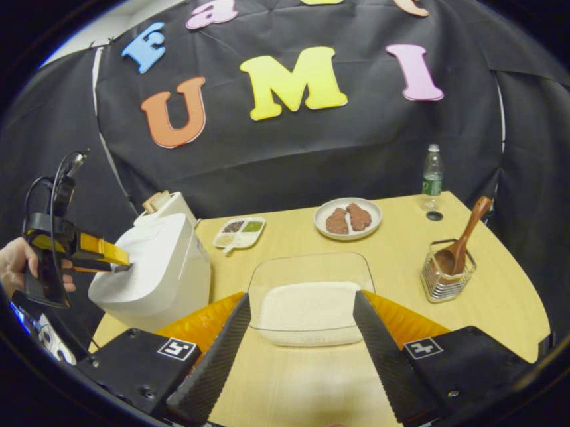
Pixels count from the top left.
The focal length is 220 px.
distance camera to the surface at x=119, y=229 (m): 0.775
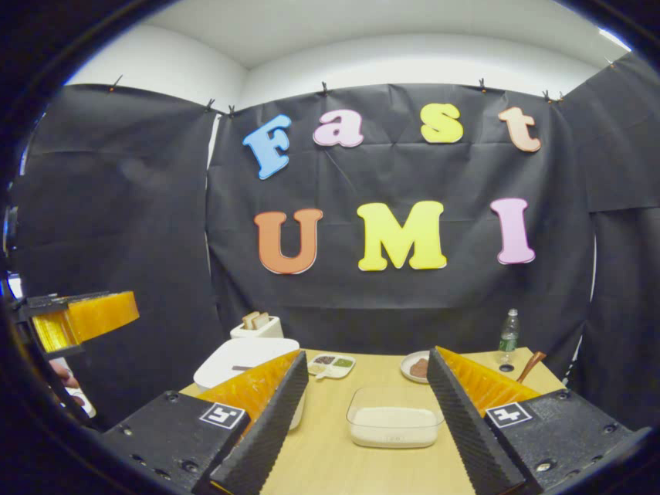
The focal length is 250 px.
distance camera to the rice tub located at x=394, y=425 (m): 0.417
